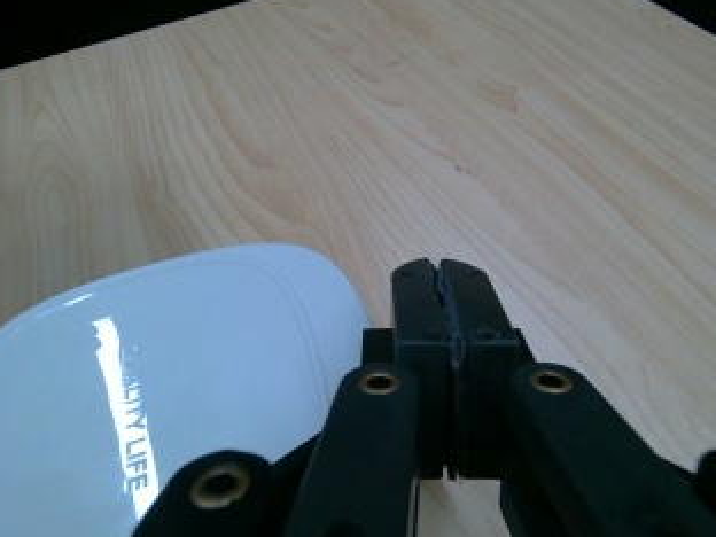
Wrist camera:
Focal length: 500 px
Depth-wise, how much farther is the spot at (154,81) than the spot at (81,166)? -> 2.0 in
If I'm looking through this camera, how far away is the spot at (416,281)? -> 4.3 in
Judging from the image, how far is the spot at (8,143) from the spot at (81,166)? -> 2.5 in
